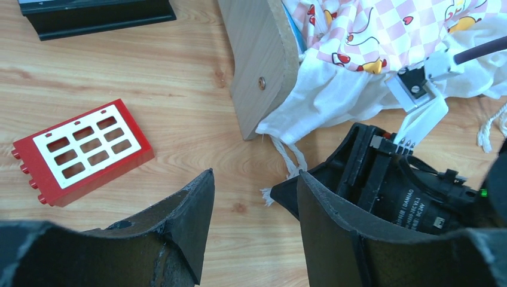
Which word, right or left, makes 'the white grid is not to the ___ of the gripper' false from the camera's view?
Answer: left
Suppose the picture is rotated 270 degrees counterclockwise. Is the white grid then in the bottom or top half?
Answer: top
